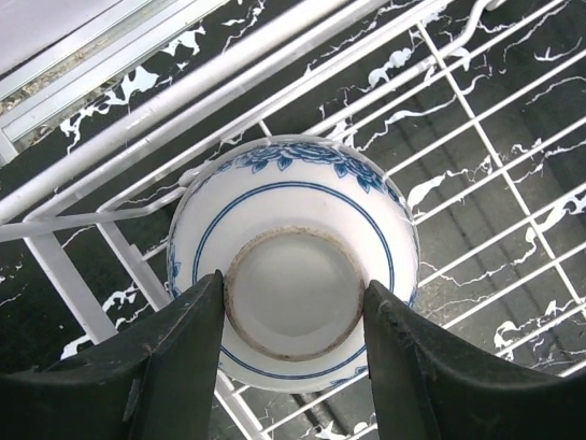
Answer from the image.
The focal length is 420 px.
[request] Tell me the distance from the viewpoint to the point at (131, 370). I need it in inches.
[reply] 2.8 inches
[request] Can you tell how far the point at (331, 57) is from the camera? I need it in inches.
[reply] 9.3 inches
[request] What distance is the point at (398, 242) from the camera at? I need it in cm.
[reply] 15.4 centimeters
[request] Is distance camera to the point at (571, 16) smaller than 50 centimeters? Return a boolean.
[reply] True
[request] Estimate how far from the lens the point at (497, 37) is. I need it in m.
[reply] 0.234 meters
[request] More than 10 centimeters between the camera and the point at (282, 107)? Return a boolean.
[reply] True
